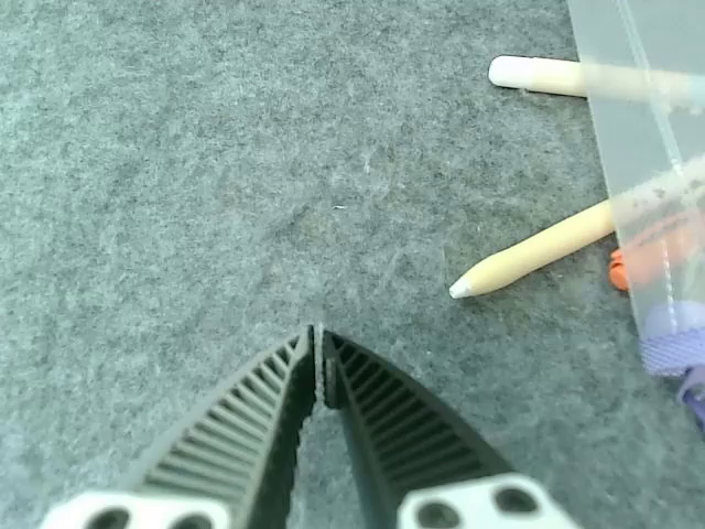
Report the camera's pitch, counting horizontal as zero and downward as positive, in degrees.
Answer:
approximately 69 degrees
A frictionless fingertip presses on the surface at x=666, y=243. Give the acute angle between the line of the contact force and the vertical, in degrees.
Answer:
approximately 7 degrees
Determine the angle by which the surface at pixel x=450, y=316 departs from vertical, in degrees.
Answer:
approximately 90 degrees
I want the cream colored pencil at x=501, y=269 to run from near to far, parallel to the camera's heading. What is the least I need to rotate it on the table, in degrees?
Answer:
approximately 61 degrees
